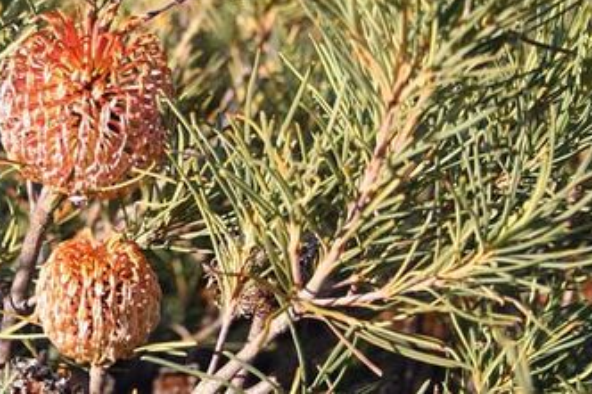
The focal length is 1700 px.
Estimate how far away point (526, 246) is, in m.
0.658
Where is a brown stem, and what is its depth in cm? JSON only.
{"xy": [25, 270], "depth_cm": 76.7}
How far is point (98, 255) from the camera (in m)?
0.714
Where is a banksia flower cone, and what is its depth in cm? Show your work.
Location: (82, 104)
Endpoints: (25, 177), (139, 31)
Size in the image = sqrt((139 - 25)^2 + (177 - 31)^2) = 185 px
Real size ≈ 7.7 cm
Distance from the camera = focal length * real size / size in the image = 1700 * 7.7 / 185 = 70.8 cm
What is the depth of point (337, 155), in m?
0.709
